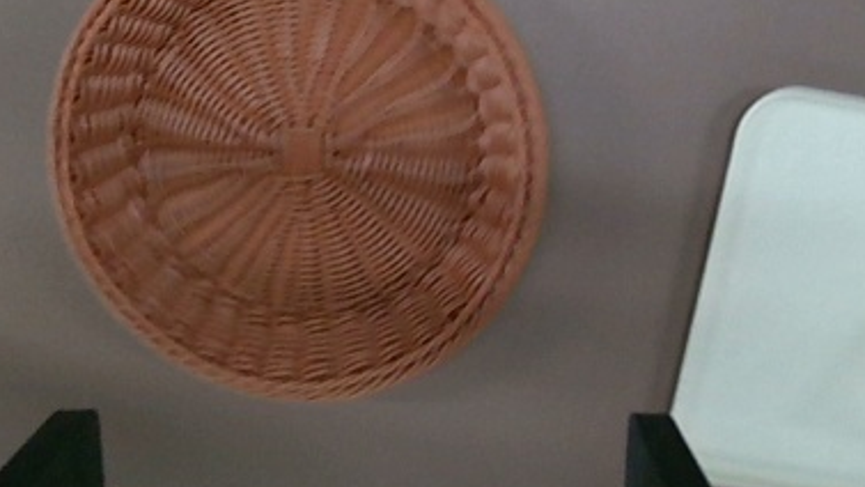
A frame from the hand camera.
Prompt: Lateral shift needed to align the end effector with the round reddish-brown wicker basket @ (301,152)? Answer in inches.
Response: It's 2.8 inches left.

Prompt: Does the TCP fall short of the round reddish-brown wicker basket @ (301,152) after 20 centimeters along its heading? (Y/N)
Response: Y

